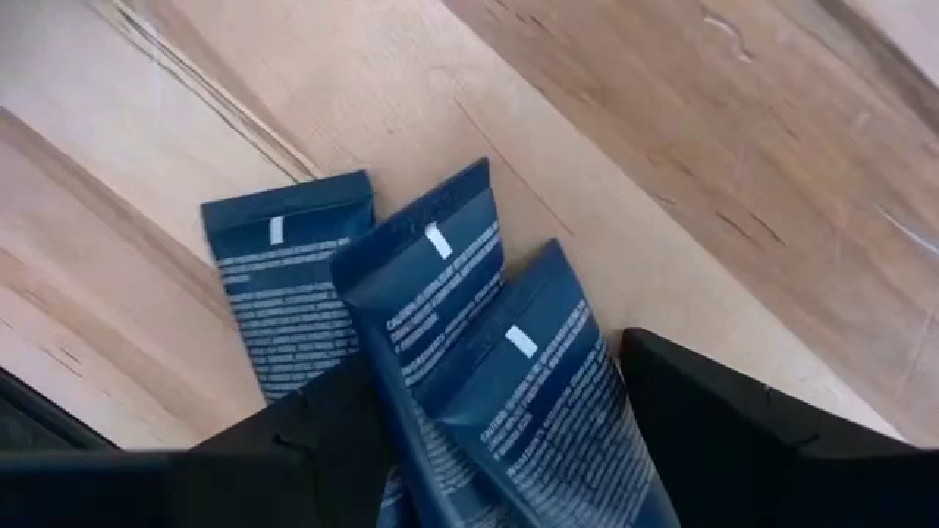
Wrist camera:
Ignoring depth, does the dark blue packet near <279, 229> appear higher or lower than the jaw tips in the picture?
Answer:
Higher.
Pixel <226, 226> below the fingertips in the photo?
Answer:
No.
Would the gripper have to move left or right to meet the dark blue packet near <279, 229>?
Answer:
Left.
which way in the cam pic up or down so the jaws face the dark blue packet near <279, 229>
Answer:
Up.
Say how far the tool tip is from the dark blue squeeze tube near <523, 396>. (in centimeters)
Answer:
2.3 cm.
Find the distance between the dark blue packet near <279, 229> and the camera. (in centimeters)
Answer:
10.8 cm.
